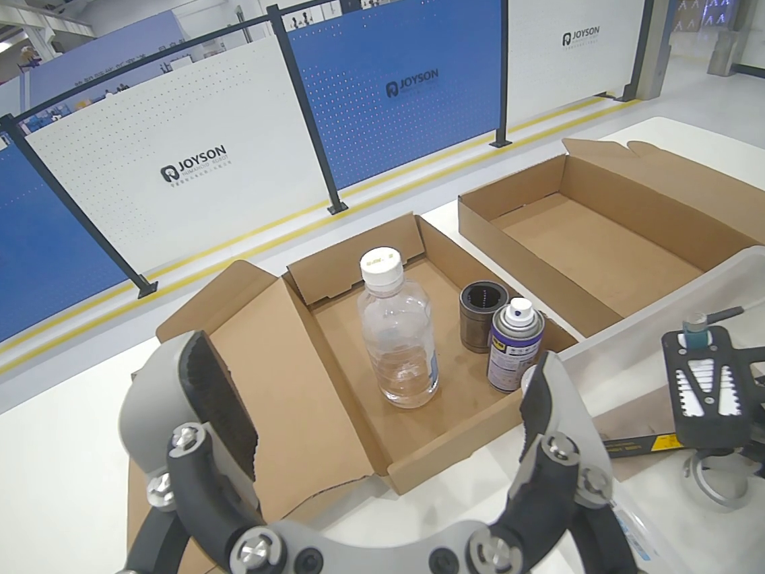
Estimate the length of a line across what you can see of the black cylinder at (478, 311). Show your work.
Real size ≈ 8.0 cm
Edges: (464, 346), (491, 281)
Apparent size = √((491 − 464)² + (346 − 281)²) = 70 px
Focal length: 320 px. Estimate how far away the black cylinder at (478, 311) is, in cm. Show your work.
Depth = focal length × real size / apparent size = 320 × 8.0 / 70 = 36.6 cm
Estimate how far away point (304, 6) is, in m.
1.743
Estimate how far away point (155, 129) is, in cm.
173.6
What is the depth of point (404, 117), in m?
2.232
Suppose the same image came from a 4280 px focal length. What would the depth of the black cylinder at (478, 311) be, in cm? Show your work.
Depth = focal length × real size / apparent size = 4280 × 8.0 / 70 = 489.1 cm
